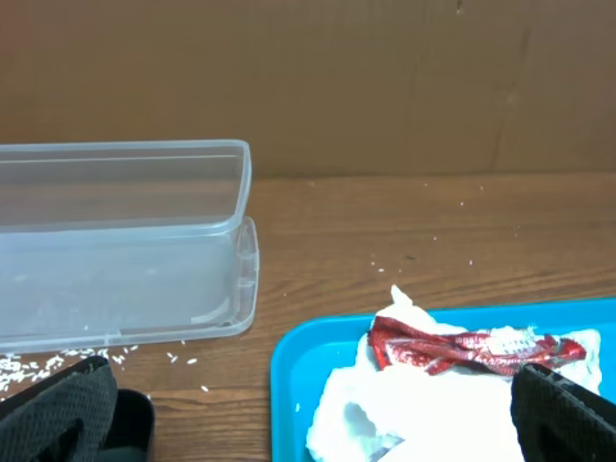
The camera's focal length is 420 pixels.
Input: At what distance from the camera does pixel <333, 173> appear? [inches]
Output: Around 24.6 in
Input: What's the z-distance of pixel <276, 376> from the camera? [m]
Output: Around 0.281 m
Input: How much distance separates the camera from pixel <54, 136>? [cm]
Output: Around 57.0 cm
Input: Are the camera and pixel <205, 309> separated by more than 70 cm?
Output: No
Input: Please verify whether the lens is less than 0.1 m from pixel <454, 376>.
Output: No
